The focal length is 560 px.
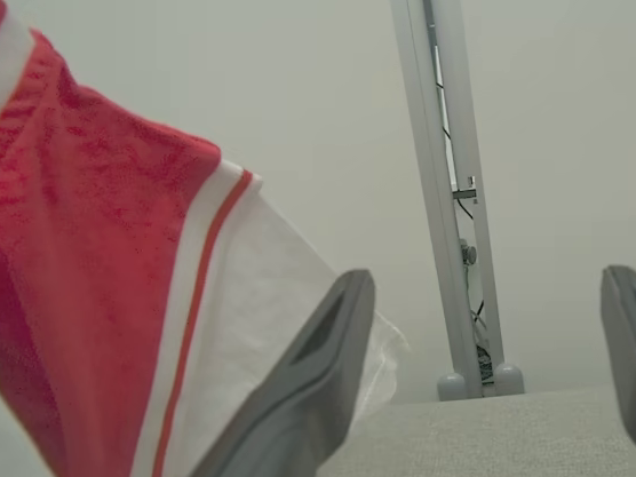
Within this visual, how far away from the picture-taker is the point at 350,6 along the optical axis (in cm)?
64.7

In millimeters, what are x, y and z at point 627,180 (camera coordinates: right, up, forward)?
(358, 70, 602)

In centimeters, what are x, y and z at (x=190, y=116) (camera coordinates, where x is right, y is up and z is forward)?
(-14.4, 14.5, 73.3)

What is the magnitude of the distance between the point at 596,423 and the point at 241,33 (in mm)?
561

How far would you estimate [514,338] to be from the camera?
70.9cm

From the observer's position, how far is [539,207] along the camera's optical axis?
25.48 inches

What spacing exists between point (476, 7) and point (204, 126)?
34.8cm

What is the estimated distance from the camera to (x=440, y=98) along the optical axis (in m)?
0.654

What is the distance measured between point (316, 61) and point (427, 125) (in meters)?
0.145

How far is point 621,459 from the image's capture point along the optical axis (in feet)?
1.057

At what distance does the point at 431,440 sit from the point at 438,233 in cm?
33.6

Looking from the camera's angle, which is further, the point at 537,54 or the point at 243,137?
the point at 243,137

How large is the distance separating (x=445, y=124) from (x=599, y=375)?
1.270 feet

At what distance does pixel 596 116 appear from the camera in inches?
23.40

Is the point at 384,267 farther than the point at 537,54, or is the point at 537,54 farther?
the point at 384,267

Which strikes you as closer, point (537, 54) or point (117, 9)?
point (537, 54)

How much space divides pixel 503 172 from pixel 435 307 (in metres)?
0.195

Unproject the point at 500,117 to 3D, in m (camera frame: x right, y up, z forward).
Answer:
(0.208, 0.144, 0.634)

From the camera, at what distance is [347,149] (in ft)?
2.271

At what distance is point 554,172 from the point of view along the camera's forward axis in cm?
63.0

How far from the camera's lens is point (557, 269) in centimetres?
66.2
